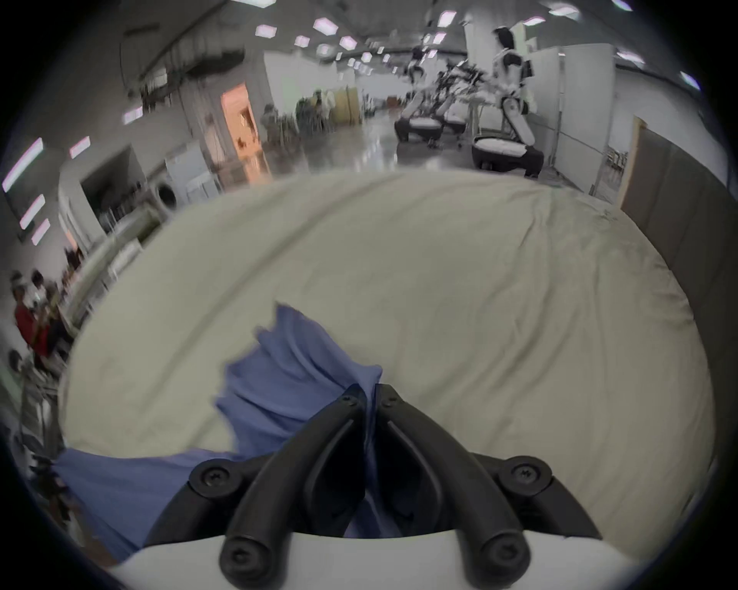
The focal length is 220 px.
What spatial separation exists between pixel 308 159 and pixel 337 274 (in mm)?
3604

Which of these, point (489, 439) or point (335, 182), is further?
point (335, 182)

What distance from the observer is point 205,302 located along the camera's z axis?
289 mm

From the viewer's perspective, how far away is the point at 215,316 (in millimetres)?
265

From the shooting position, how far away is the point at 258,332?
0.775 ft

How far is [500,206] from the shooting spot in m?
0.373

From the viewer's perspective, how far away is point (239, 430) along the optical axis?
13.8 cm

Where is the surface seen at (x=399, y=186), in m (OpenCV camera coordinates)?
(0.072, -0.251, 0.463)

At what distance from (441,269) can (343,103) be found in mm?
7322

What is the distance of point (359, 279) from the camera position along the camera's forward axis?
27.6cm

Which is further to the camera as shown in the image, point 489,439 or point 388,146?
point 388,146

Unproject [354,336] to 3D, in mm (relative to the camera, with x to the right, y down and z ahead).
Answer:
(-15, 42, 223)

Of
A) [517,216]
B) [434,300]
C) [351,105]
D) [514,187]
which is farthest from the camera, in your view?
[351,105]

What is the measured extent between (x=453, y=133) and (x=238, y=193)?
438.2cm

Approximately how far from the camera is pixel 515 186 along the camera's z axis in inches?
17.68

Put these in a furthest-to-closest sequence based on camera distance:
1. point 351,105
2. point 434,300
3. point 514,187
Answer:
point 351,105
point 514,187
point 434,300

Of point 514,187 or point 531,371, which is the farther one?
point 514,187

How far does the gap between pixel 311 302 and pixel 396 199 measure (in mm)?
287

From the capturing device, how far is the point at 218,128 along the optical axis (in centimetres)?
452.7

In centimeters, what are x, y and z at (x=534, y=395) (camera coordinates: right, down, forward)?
(15.4, 9.3, 15.1)

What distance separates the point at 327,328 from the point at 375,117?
23.746ft

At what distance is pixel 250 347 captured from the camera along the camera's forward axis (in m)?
0.227

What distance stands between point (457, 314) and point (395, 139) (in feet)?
13.284
